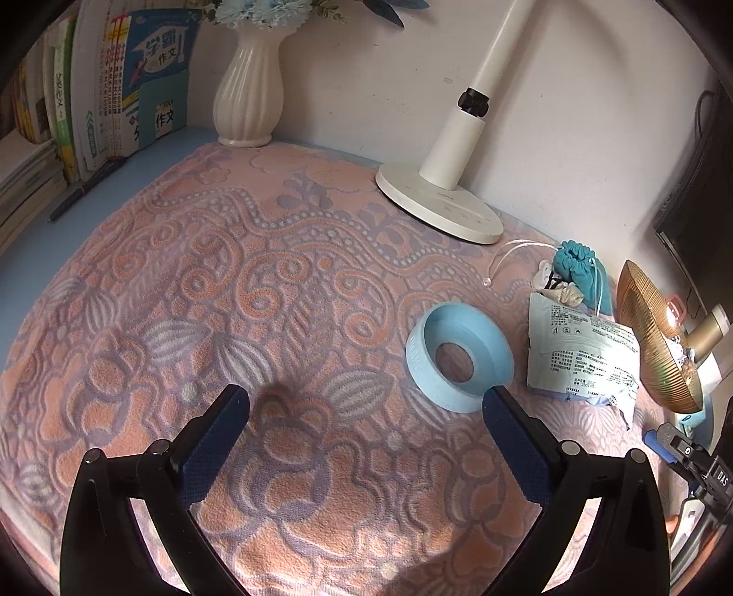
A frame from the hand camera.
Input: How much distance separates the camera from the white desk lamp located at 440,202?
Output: Its depth is about 26.9 cm.
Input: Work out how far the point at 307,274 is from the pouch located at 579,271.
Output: It comes to 22.3 cm.
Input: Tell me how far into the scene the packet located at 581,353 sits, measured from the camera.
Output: About 16.3 cm.
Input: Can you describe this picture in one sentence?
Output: A two-fingered gripper reaches over a table covered with a patterned pink and grey cloth, with a light blue ring, a printed packet, small drawstring pouches, a vase of flowers, a white stand and a row of books around it.
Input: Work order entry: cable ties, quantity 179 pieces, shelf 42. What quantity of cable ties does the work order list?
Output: The work order lists 179 pieces of cable ties.
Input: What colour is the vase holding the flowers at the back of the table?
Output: The vase is white.
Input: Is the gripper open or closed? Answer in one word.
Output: Open
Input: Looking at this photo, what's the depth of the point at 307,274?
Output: I'd say 17.5 cm.
